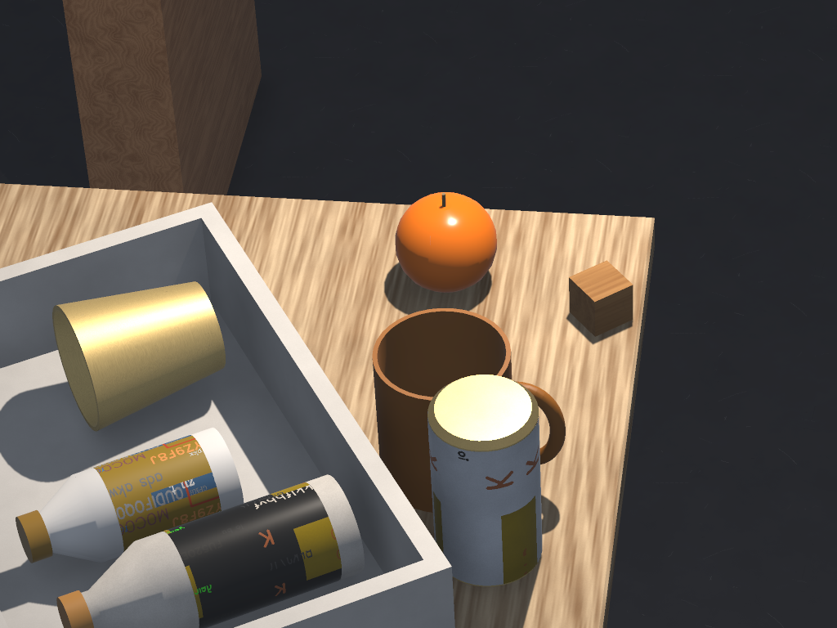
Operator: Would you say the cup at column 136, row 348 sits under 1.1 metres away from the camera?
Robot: no
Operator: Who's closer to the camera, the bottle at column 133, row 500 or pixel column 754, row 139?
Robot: the bottle at column 133, row 500
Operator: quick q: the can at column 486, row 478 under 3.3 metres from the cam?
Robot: yes
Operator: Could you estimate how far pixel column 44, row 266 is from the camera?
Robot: 2.02 metres
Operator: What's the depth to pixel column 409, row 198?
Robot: 3.56 metres
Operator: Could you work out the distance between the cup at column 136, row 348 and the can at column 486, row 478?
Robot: 0.27 metres
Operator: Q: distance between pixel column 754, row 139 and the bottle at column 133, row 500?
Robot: 1.85 metres
